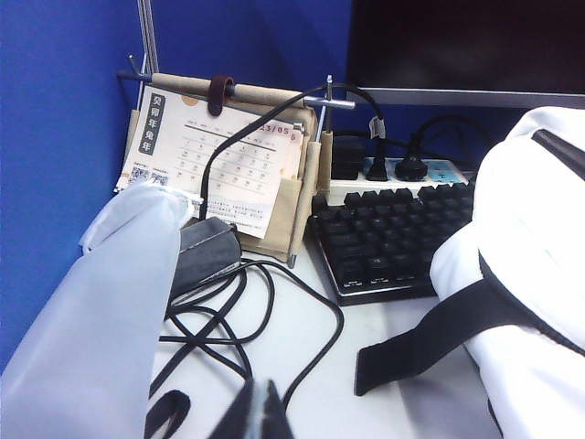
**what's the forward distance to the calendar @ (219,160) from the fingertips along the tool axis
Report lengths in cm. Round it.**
31 centimetres

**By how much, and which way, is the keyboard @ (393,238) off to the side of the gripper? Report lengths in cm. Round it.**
9 centimetres to the right

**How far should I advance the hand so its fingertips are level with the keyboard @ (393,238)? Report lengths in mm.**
262 millimetres

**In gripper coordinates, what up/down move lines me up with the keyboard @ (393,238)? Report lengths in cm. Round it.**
12 centimetres down

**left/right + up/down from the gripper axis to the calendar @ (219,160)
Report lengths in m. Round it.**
0.07 metres to the left, then 0.06 metres down

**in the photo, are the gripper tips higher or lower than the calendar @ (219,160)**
lower

